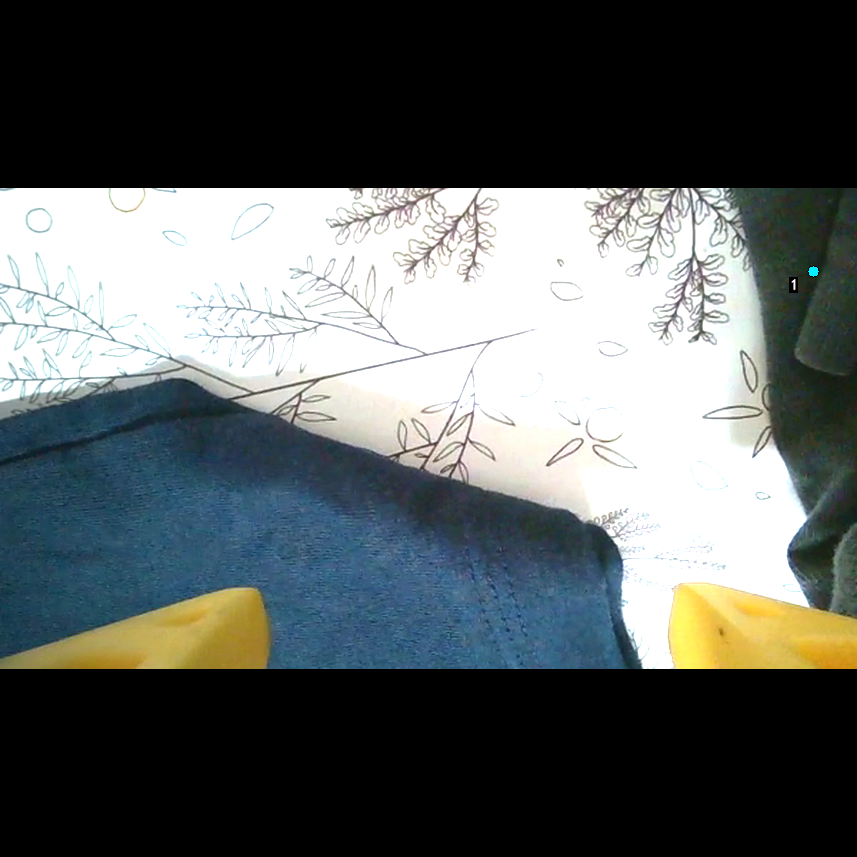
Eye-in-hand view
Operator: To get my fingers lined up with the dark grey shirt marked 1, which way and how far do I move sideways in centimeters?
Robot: 6.3 centimeters right
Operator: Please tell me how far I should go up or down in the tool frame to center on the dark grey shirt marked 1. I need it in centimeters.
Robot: 5.0 centimeters up
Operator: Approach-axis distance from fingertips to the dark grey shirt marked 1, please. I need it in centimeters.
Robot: 3.0 centimeters
